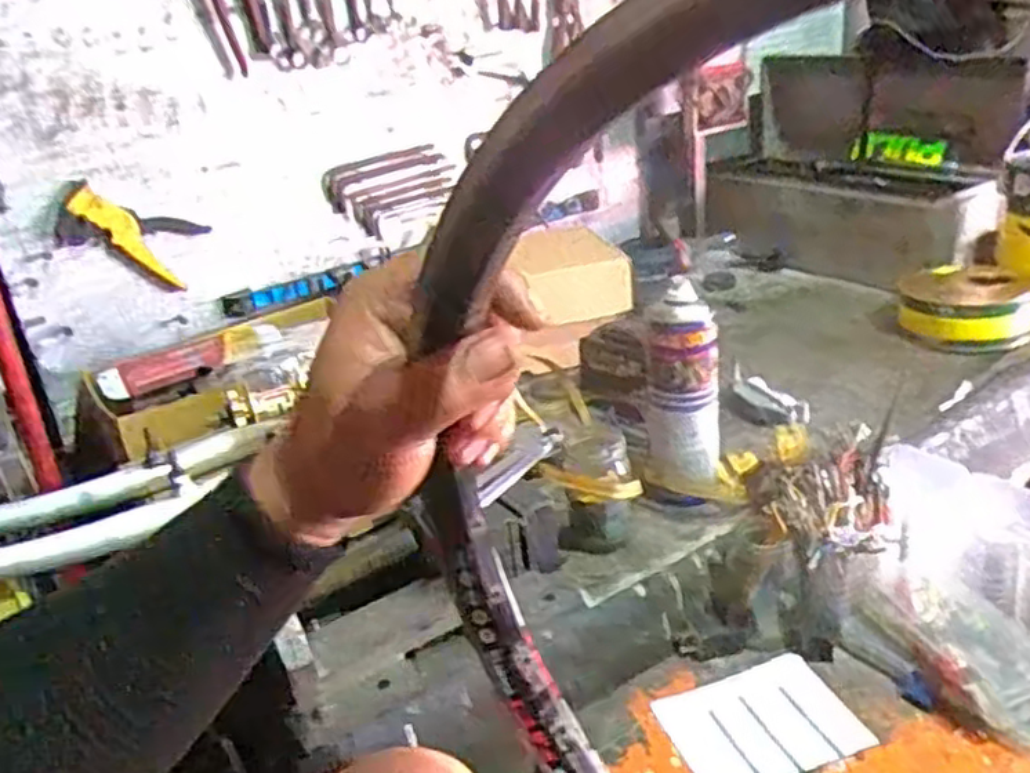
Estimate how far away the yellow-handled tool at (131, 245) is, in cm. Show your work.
Opposite edges: (67, 182), (207, 234)
Physical size parallel to the image plane ≈ 18.3 cm
Size in pixels = √((207 - 67)² + (234 - 182)²) = 149 px
Focal length ≈ 890 px
Distance from the camera = focal length × physical size / size in pixels = 890 × 18.3 / 149 = 109.3 cm
